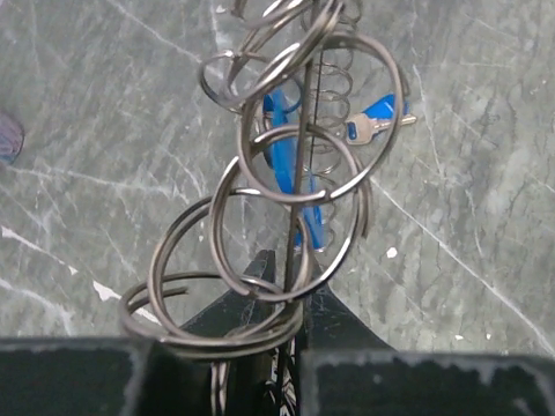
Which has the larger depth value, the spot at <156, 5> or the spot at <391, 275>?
The spot at <156, 5>.
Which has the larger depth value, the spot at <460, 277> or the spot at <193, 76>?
The spot at <193, 76>.
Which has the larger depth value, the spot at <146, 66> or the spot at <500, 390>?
The spot at <146, 66>.
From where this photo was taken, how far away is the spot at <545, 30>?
About 31.1 centimeters.
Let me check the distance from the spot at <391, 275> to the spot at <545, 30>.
About 20.9 centimeters.
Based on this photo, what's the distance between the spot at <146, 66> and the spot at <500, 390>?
About 43.3 centimeters.
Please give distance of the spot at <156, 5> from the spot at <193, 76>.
About 9.5 centimeters.
